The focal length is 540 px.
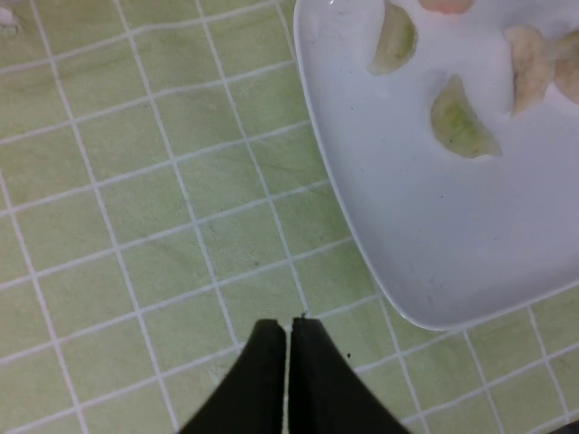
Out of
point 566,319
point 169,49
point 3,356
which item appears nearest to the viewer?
point 3,356

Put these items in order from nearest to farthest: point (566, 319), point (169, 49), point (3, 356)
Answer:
point (3, 356)
point (169, 49)
point (566, 319)

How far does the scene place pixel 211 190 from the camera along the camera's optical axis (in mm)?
330

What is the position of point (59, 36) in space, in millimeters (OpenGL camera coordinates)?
(-136, 107, -323)

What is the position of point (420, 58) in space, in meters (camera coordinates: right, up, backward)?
(0.086, 0.103, -0.360)

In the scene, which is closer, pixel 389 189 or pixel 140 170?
pixel 140 170

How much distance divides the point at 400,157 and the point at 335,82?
0.207 ft

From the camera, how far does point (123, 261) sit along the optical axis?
31.8 centimetres

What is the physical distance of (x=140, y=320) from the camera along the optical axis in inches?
12.45

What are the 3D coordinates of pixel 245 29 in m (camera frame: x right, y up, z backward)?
(-0.028, 0.118, -0.346)

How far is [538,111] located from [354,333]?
0.636 feet

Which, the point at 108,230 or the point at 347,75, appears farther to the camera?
the point at 347,75

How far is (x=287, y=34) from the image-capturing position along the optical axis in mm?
351

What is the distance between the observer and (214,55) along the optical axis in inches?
13.41

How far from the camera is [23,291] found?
1.003 feet

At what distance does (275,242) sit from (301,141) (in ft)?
0.22

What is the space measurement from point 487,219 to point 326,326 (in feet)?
0.42

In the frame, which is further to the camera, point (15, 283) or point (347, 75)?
point (347, 75)

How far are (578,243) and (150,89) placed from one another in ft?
0.97

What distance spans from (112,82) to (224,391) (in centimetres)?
28.0

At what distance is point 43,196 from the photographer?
31.3cm

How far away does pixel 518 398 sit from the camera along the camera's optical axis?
35.8cm

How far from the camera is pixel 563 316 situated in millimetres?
370
